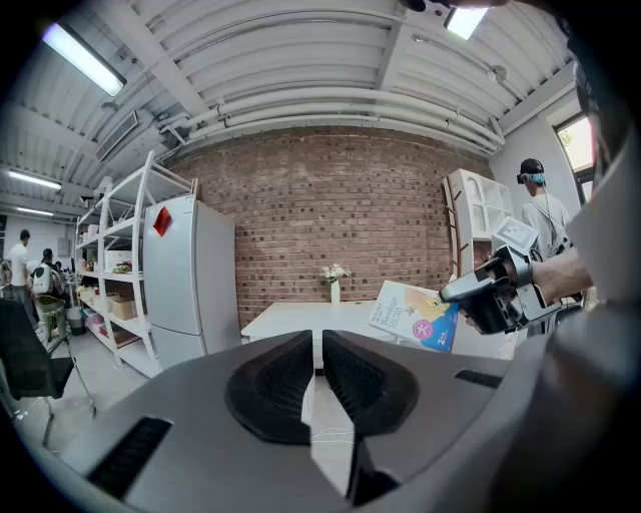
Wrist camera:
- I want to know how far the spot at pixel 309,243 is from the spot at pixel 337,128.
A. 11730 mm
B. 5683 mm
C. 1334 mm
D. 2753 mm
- C.
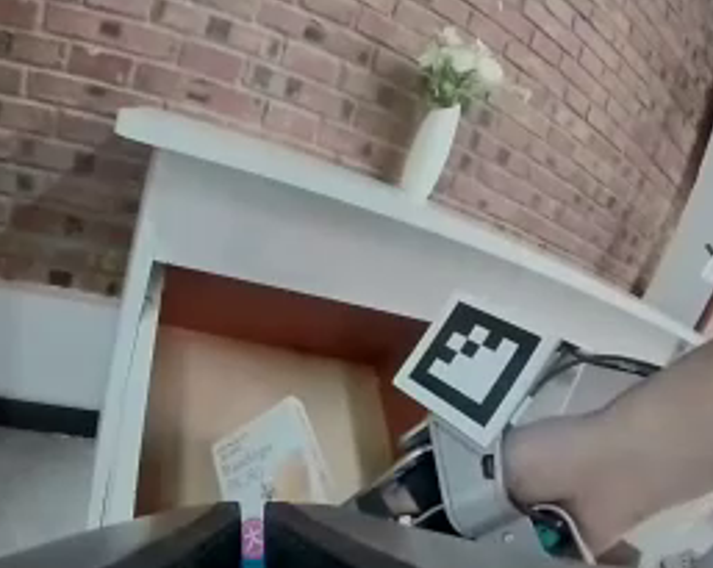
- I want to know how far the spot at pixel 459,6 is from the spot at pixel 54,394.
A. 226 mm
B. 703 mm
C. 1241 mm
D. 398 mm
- C.
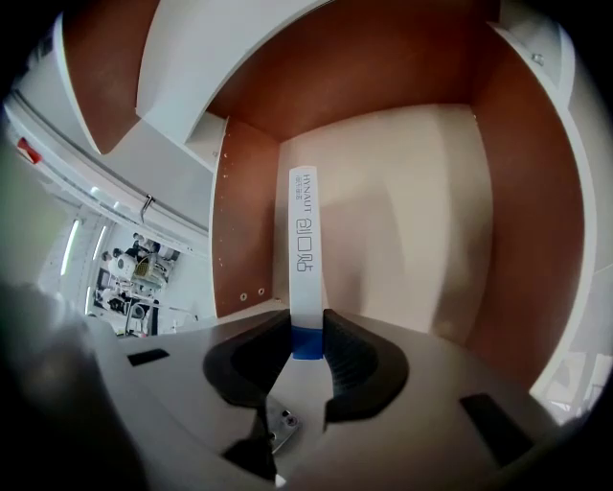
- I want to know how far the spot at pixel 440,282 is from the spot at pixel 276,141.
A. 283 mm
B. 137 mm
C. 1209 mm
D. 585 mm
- A.
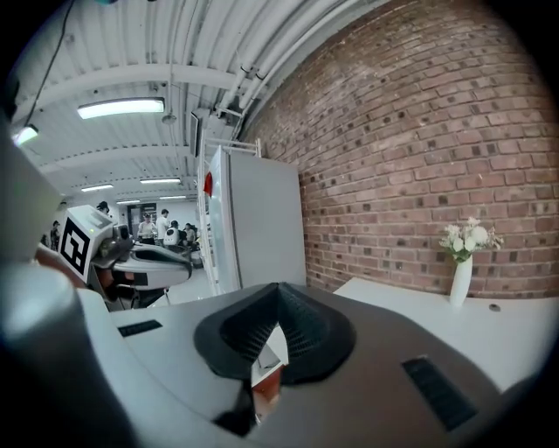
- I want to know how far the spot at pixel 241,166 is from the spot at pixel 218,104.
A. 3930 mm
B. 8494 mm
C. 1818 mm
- C.
